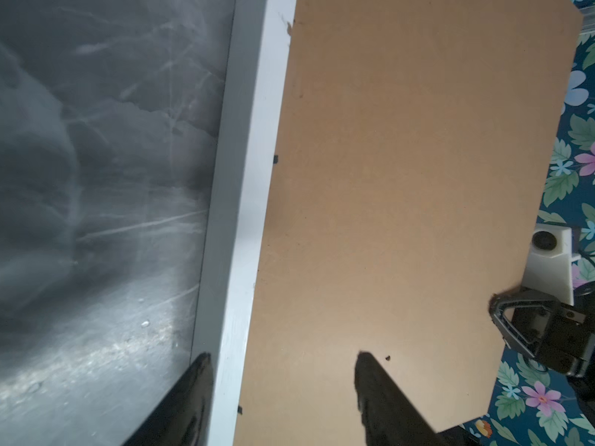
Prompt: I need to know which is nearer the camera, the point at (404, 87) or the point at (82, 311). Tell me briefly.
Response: The point at (82, 311) is nearer the lens.

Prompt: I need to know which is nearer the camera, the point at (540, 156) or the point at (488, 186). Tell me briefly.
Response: The point at (488, 186) is nearer the lens.

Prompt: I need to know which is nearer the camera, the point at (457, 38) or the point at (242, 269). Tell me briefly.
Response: The point at (242, 269) is nearer the lens.

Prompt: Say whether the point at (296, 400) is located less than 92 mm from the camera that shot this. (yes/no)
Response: No

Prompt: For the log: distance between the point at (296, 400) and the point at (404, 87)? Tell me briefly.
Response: It's about 213 mm.

